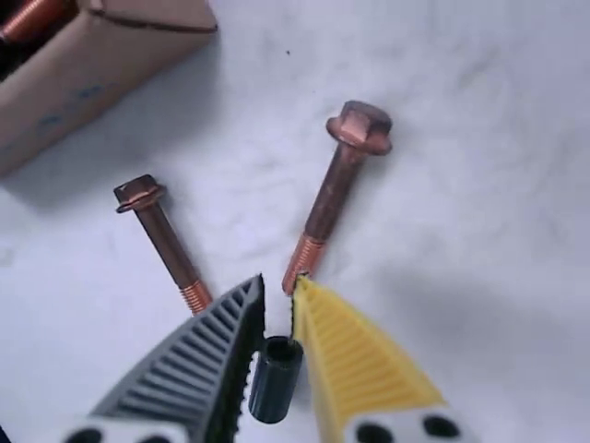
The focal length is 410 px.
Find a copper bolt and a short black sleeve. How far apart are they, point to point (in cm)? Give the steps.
Copper bolt: at (337, 199), depth ≈ 13.6 cm
Short black sleeve: at (275, 379), depth ≈ 16.4 cm
Offset in the image plane ≈ 7.3 cm
Depth offset = 16.4 − 13.6 = 2.8 cm
Distance = √(offset in the image plane² + depth offset²) = √(7.3² + 2.8²) = 7.8 cm
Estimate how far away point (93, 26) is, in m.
0.10
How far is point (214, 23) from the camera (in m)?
0.13
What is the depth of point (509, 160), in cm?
12.0
